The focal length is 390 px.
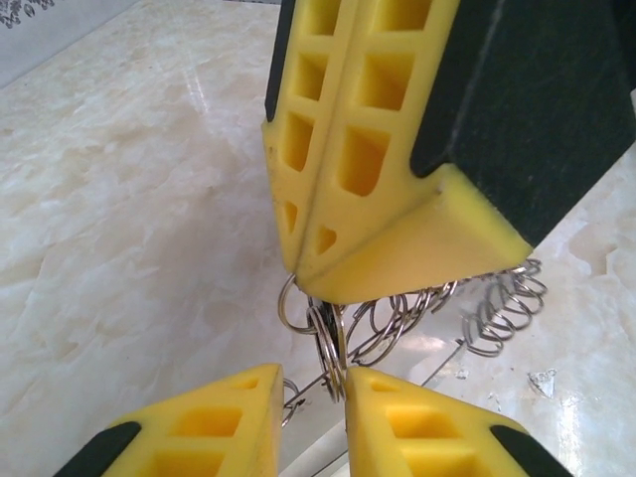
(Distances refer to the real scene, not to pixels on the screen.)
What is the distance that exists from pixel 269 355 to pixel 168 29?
20.29 inches

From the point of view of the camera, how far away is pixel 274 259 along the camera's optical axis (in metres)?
0.278

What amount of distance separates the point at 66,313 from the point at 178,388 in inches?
4.05

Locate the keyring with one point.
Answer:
(397, 312)

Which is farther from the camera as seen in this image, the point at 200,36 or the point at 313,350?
the point at 200,36

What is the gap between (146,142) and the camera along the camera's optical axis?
37.9 cm

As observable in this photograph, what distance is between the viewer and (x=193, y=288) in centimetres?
26.7

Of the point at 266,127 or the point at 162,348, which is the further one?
the point at 162,348

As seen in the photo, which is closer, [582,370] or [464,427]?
[464,427]

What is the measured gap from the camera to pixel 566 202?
2.65 inches

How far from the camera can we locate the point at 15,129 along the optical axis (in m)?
0.409

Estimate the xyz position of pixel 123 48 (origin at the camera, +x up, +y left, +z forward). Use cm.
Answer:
(25.9, 25.1, 51.9)

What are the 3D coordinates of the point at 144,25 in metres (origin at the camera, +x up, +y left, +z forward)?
(0.314, 0.242, 0.561)

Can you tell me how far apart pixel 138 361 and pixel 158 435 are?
19.8 cm

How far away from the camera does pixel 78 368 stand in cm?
23.6

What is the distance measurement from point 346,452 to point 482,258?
0.563 feet

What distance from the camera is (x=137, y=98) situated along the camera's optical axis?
0.431m

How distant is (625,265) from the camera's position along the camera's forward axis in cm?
25.5
